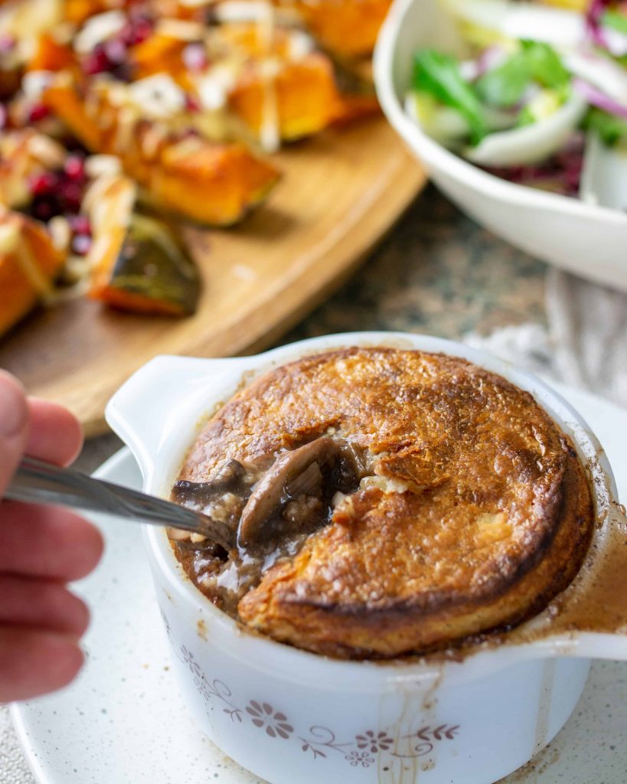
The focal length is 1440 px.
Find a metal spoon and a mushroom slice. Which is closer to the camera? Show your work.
Metal spoon: at (108, 499), depth ≈ 30.5 cm
Mushroom slice: at (282, 485), depth ≈ 34.0 cm
Comparison: 30.5 < 34.0
Closer to the camera: metal spoon
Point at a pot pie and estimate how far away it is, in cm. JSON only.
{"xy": [384, 504], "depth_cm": 33.7}
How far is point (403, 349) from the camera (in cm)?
39.1
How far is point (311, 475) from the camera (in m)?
0.344
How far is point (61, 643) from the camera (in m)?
0.305
